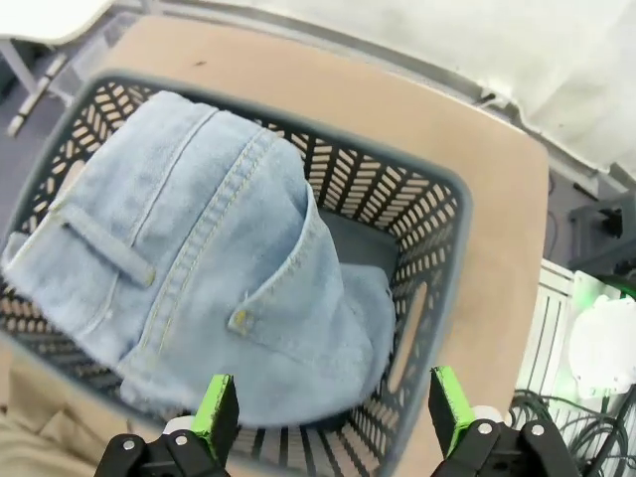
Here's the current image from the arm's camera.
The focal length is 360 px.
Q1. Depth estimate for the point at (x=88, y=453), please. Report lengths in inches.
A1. around 9.8 inches

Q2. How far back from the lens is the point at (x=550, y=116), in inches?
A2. around 38.8 inches

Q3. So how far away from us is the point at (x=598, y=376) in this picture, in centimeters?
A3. around 44.4 centimeters

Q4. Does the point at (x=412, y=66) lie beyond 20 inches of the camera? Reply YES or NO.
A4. YES

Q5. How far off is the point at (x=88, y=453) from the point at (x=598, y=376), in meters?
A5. around 0.717 meters

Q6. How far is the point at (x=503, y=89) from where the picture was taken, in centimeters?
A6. around 97.0 centimeters

